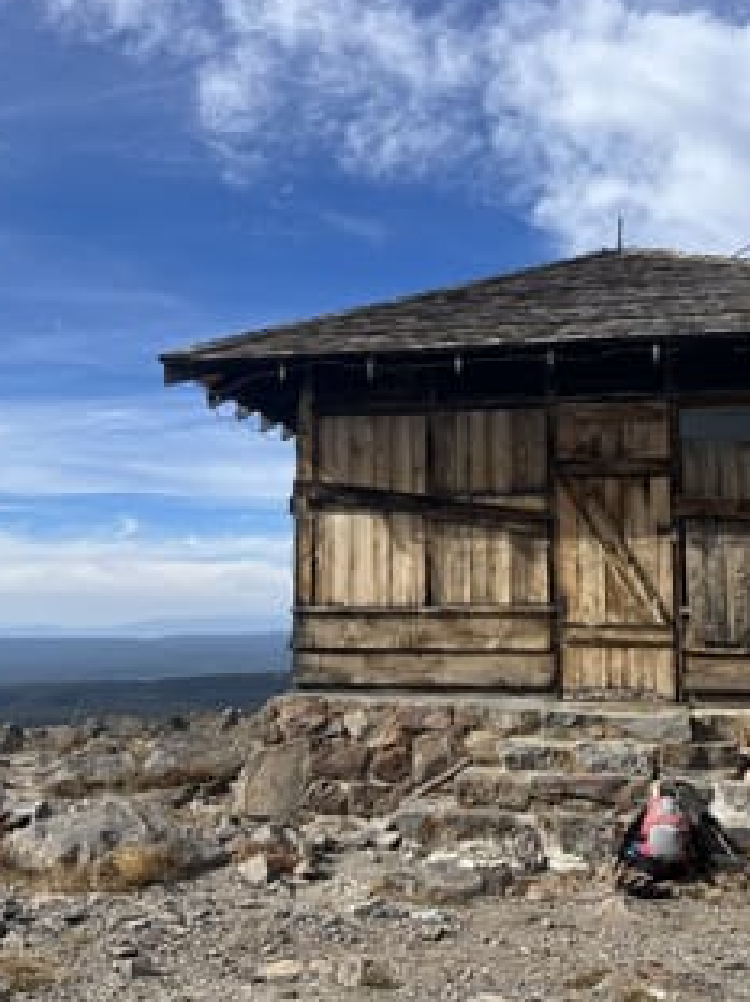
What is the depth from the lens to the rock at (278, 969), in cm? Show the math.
Edge pixels: (253, 971), (304, 971)
True size parallel to the image plane ≈ 34.5 cm
Size in pixels = 304 − 253 = 51 px
Focal length ≈ 1060 px
Distance = focal length × true size / size in pixels = 1060 × 34.5 / 51 = 717.1 cm
